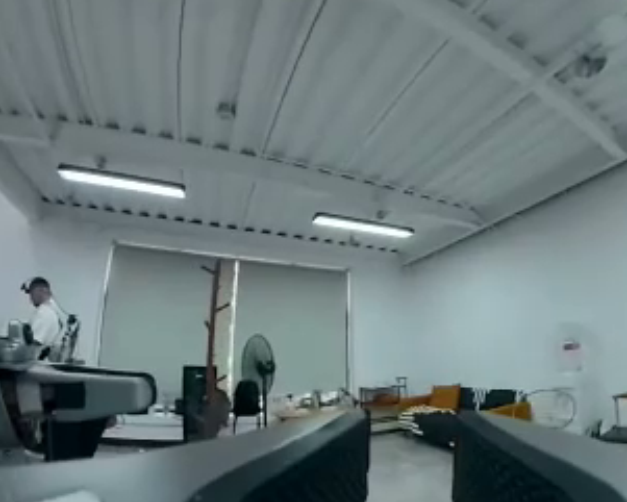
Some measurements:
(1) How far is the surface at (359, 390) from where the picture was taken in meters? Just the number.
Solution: 4.47
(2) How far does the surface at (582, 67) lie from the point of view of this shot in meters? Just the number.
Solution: 1.12
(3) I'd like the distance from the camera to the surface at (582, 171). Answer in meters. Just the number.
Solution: 2.26
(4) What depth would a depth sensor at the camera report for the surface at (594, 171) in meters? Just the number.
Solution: 2.14
